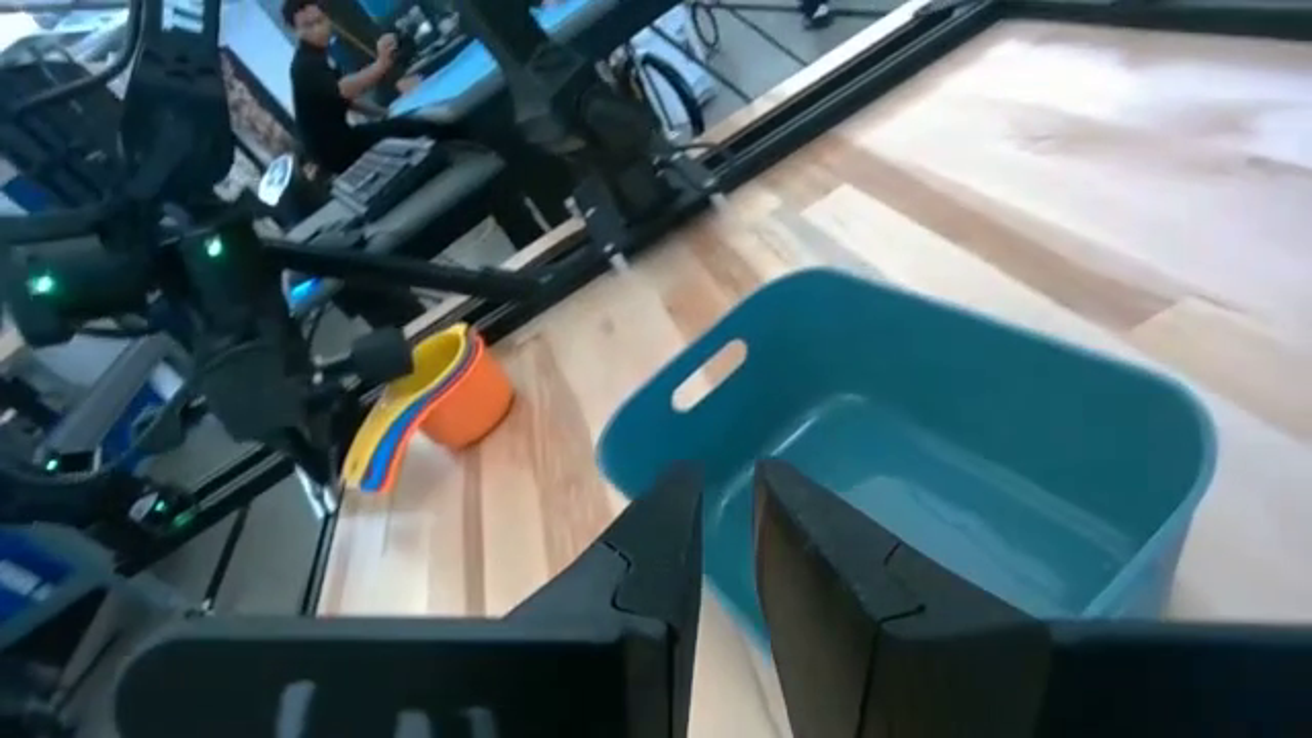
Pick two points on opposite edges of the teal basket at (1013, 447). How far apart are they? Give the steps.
Real size ≈ 21.5 cm
Opposite edges: (631, 399), (1171, 573)
Size in the image = √((1171 − 631)² + (573 − 399)²) = 567 px
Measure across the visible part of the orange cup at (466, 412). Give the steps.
Real size ≈ 7.8 cm
Opposite edges: (445, 445), (498, 363)
Size in the image = √((498 − 445)² + (445 − 363)²) = 98 px
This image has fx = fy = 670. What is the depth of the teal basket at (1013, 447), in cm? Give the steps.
Depth = focal length × real size ÷ size in the image = 670 × 21.5 ÷ 567 = 25.4 cm
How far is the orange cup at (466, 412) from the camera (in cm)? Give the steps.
Depth = focal length × real size ÷ size in the image = 670 × 7.8 ÷ 98 = 53.3 cm
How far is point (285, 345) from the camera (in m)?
0.442
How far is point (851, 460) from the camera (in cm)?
33.0
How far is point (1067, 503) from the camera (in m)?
0.261
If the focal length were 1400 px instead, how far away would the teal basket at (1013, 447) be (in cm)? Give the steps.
Depth = focal length × real size ÷ size in the image = 1400 × 21.5 ÷ 567 = 53.1 cm
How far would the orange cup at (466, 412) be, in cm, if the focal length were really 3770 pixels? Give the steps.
Depth = focal length × real size ÷ size in the image = 3770 × 7.8 ÷ 98 = 300.1 cm
